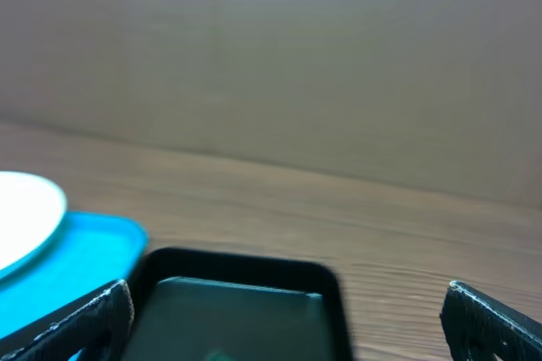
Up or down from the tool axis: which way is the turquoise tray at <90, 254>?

Down.

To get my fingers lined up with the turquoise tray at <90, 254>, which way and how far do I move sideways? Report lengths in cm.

21.1 cm to the left.

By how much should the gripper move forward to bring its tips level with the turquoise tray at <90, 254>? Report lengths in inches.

8.3 in.

